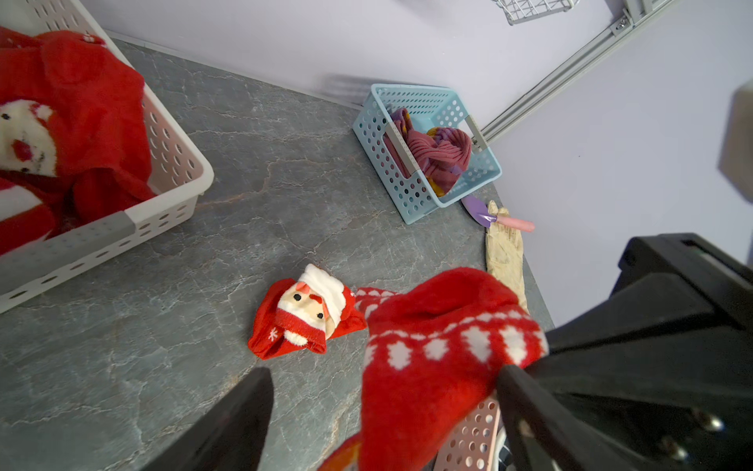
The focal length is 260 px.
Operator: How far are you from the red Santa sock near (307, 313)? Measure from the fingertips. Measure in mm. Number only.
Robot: 186
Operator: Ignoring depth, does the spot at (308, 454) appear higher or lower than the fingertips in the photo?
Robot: lower
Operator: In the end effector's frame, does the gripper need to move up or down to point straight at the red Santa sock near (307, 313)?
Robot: down
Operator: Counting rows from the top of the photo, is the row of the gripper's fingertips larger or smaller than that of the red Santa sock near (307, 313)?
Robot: larger
